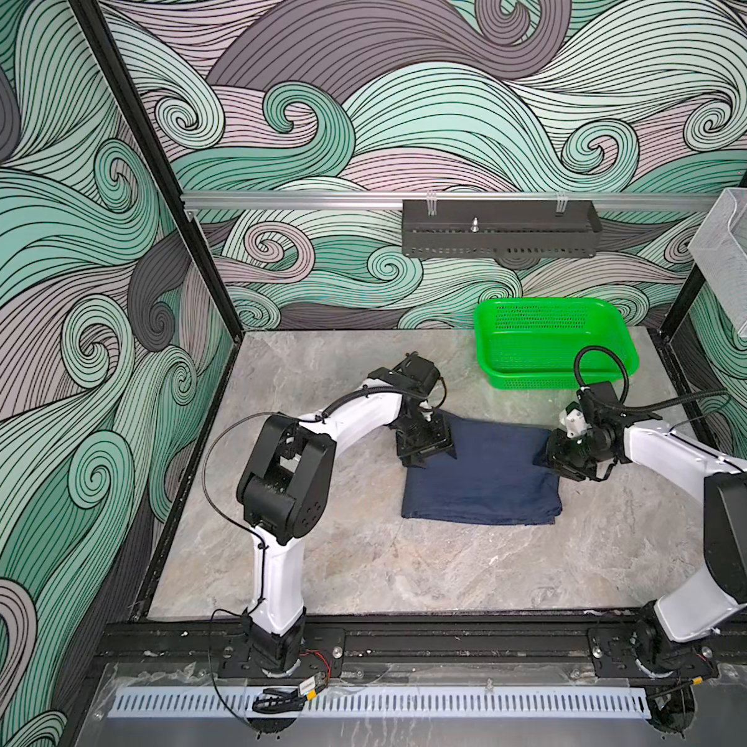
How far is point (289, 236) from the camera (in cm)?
107.6
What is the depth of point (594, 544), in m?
0.872
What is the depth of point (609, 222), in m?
1.048
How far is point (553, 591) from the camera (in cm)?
81.9
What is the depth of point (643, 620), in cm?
67.4
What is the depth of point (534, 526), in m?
0.892
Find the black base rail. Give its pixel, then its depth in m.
(464, 648), 0.762 m
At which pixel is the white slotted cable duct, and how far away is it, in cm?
(594, 701), 71.2 cm
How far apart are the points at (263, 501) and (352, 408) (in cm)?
16.1
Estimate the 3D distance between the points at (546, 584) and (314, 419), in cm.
55.2
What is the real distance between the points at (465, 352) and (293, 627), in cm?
74.8
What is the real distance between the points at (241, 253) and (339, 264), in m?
0.236
